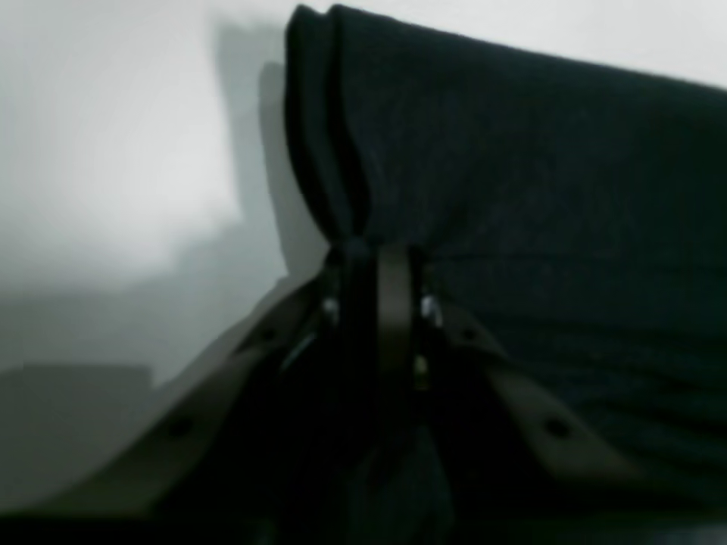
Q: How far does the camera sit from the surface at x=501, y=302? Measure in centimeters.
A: about 12.7 centimeters
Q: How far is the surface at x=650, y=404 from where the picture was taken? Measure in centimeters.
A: about 13.4 centimeters
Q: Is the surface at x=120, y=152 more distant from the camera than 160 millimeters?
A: no
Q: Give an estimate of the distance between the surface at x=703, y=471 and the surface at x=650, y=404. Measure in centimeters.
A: about 3.0 centimeters
